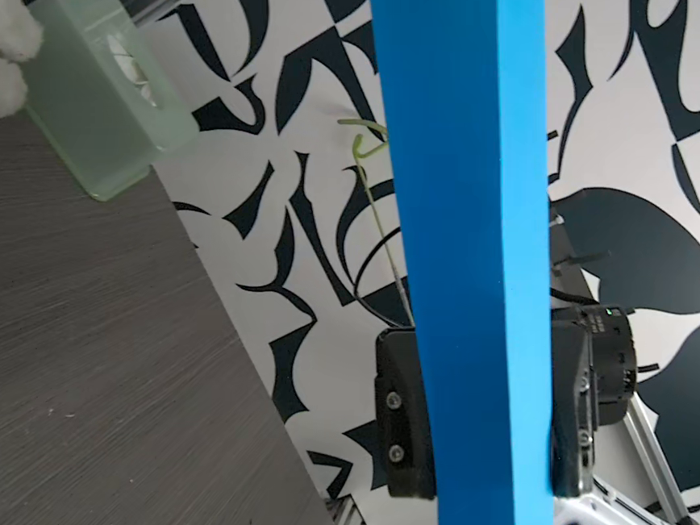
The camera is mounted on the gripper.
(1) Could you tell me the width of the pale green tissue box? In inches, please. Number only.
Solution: 5.7
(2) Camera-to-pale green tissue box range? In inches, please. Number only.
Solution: 22.6
